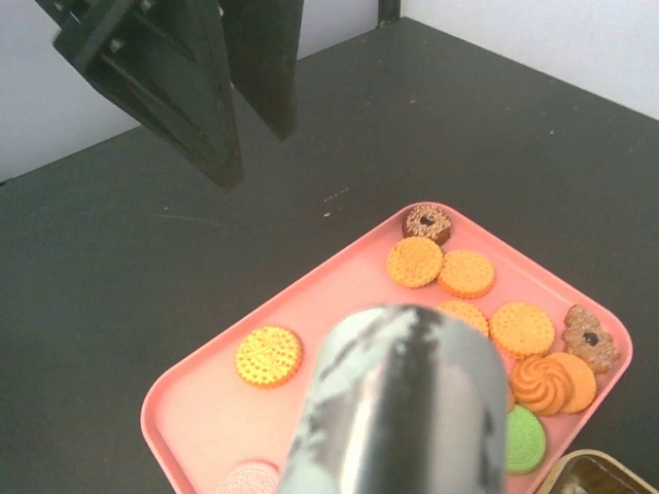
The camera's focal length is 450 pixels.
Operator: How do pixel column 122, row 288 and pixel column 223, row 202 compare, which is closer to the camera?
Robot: pixel column 122, row 288
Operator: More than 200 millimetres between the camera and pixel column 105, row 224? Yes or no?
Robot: yes
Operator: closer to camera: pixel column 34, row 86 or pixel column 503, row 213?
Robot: pixel column 503, row 213
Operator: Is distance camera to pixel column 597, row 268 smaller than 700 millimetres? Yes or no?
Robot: yes
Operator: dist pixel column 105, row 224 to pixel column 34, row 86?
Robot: 224 millimetres
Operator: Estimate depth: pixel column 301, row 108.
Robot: 565 millimetres
